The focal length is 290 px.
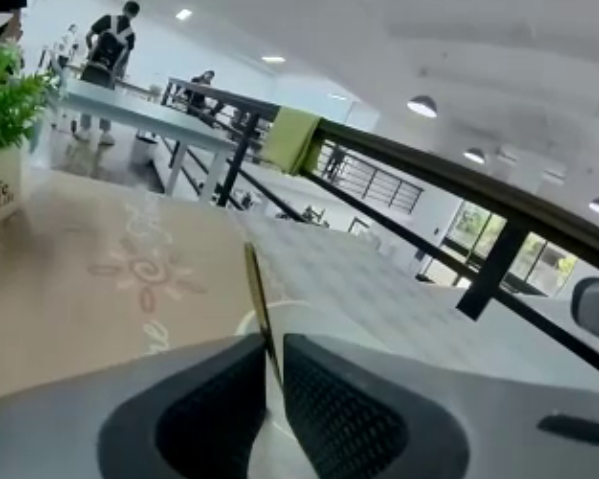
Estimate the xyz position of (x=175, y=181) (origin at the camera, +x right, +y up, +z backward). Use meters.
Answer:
(-0.885, 0.405, -1.911)

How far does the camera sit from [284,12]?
11.065 ft

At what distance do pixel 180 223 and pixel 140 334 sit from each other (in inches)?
8.49

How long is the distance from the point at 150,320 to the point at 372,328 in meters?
0.26

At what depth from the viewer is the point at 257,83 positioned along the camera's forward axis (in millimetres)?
4955

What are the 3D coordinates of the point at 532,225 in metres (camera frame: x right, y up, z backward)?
(0.520, 0.016, -0.566)

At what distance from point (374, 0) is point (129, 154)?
160.85 inches

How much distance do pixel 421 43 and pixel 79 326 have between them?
549.2 cm

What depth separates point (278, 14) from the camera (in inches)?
132.10

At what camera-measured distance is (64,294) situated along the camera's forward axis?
0.18 metres

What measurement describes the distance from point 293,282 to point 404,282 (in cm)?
30.0

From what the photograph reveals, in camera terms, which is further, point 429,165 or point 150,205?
point 429,165

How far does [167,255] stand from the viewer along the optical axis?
297 mm

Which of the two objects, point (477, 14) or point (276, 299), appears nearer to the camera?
point (276, 299)

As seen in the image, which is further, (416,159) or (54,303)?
(416,159)

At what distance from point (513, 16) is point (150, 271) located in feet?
14.74

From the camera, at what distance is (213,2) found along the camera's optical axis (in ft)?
9.41

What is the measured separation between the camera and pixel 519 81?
3612mm

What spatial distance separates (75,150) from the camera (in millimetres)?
2165

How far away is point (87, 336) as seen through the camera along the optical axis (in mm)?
163

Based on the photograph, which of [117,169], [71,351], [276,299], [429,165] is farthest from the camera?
[117,169]

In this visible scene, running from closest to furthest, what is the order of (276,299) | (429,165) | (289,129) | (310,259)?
(276,299), (310,259), (429,165), (289,129)

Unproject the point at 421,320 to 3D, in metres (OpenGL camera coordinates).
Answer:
(0.189, -0.128, -0.438)
